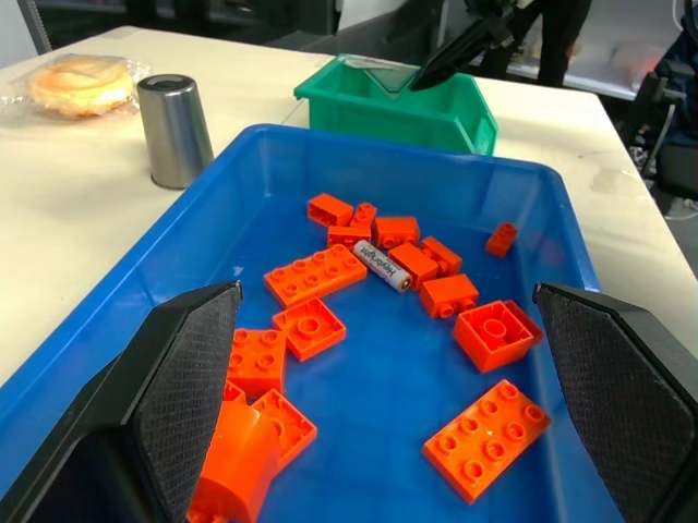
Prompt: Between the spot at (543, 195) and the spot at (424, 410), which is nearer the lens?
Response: spot at (424, 410)

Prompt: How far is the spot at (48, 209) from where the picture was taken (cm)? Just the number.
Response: 33.8

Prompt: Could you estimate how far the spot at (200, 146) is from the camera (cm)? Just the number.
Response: 35.8

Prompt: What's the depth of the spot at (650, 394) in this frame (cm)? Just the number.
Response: 6.2

